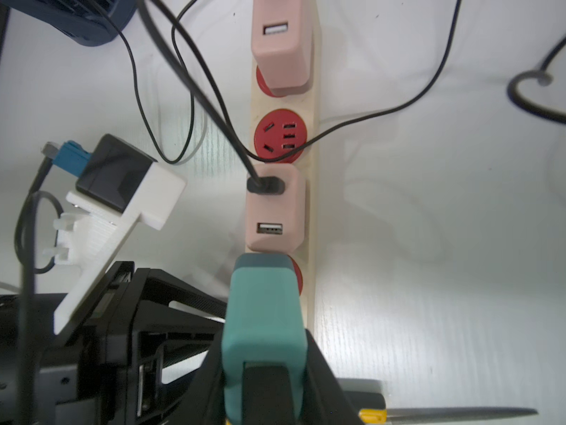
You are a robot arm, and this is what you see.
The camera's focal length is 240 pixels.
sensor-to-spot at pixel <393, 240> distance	0.18 m
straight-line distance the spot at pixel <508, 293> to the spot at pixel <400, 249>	0.06 m
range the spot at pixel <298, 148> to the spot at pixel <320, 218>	0.06 m
